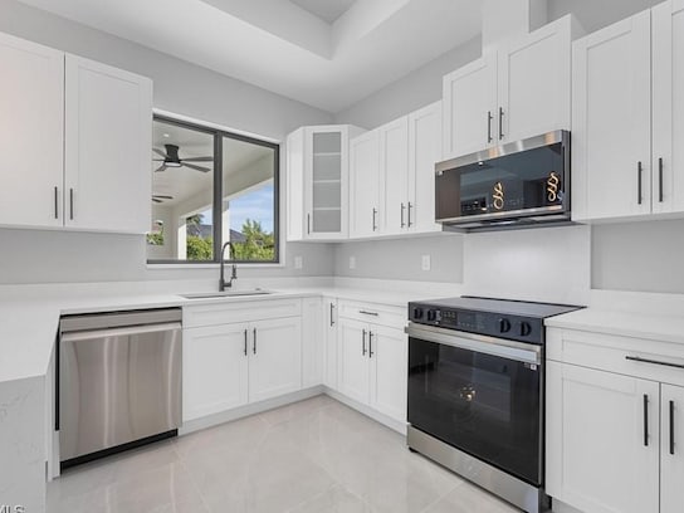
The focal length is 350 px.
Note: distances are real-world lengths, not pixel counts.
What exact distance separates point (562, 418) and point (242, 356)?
6.86 feet

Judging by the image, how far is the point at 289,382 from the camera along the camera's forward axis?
295cm

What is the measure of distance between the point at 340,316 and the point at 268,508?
149 cm

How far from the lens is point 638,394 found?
56.8 inches

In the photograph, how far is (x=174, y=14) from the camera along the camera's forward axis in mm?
2460

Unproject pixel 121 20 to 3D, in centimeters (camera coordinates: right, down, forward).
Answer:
(-161, -171, 254)

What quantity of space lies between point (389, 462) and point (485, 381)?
0.81 metres

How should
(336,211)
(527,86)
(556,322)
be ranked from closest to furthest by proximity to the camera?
(556,322) < (527,86) < (336,211)

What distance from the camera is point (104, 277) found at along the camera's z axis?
264 centimetres

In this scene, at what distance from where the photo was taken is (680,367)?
4.39 ft

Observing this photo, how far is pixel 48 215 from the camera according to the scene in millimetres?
2180

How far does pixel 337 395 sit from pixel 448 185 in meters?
1.99

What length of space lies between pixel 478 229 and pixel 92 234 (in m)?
2.85

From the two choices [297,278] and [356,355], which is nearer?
[356,355]

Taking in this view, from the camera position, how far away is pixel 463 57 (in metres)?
2.84

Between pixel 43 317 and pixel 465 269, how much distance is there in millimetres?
2588

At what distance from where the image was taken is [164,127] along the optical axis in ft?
10.2

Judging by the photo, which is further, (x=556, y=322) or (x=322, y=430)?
(x=322, y=430)

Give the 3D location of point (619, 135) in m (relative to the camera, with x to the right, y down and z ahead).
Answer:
(1.37, -0.60, 1.74)

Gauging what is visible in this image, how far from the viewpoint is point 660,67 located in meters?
1.61

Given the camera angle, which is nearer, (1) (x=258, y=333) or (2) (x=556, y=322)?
(2) (x=556, y=322)

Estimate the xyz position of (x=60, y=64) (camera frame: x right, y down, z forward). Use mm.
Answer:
(-1779, -1212, 2206)

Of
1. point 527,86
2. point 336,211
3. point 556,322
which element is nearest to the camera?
point 556,322
